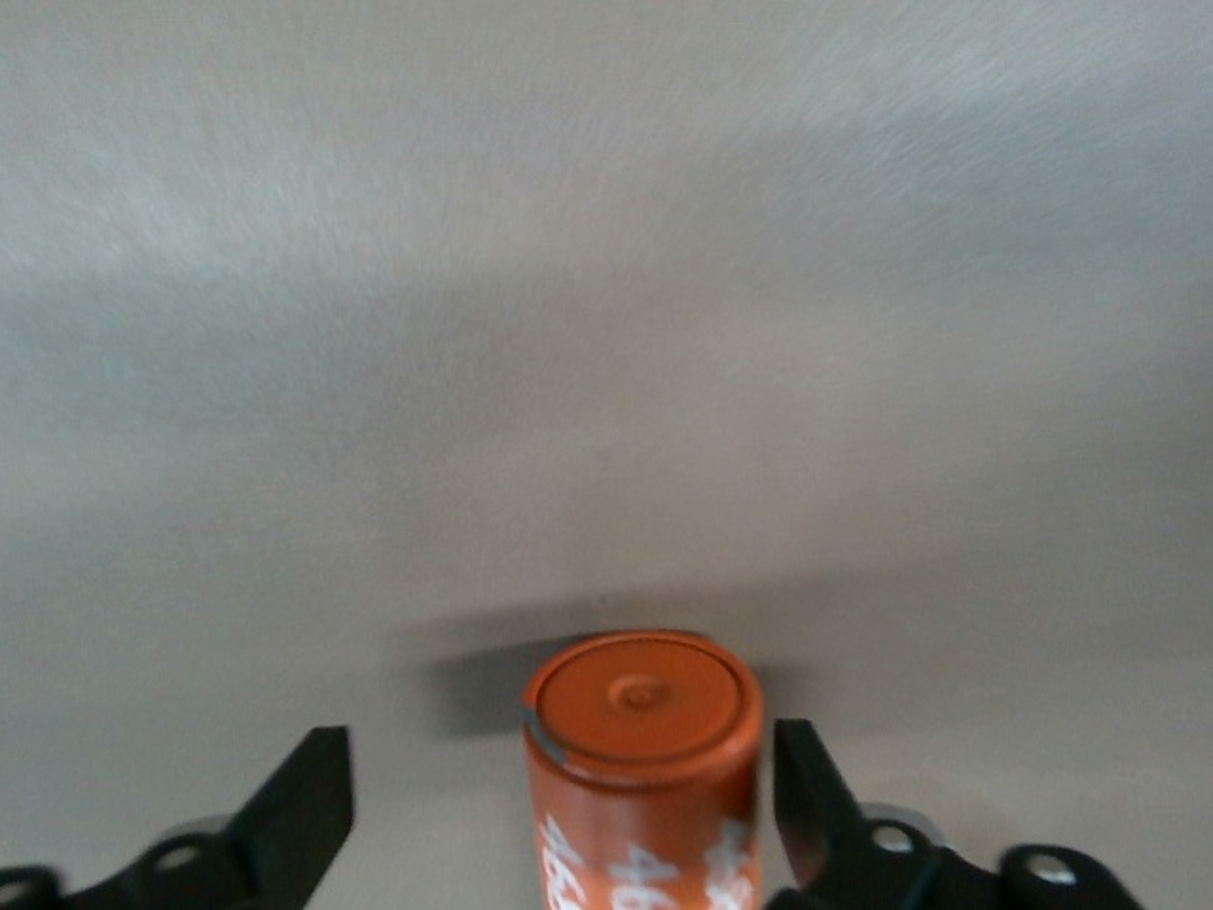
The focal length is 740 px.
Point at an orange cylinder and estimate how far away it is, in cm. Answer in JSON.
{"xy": [641, 730], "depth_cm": 13.1}
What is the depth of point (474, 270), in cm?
13.4
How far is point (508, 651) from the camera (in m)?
0.160
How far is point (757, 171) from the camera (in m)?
0.128
